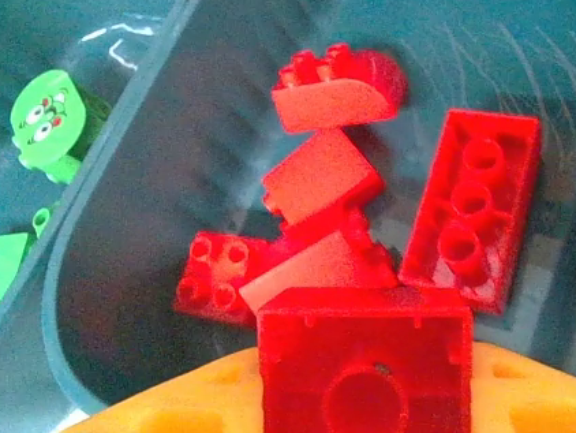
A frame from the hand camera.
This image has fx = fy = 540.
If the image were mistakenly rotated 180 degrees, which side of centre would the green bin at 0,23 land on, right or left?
right
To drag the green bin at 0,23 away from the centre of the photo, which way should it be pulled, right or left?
left
